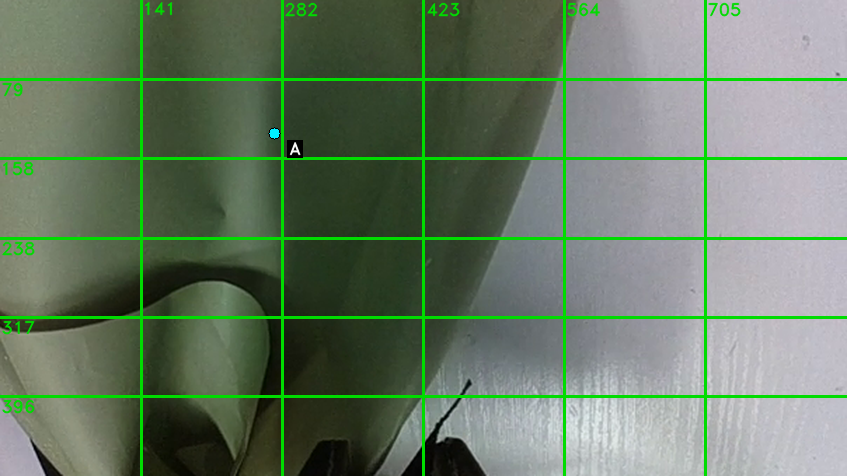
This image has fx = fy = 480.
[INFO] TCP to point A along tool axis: 5.6 centimeters
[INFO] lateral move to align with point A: left: 3.1 centimeters
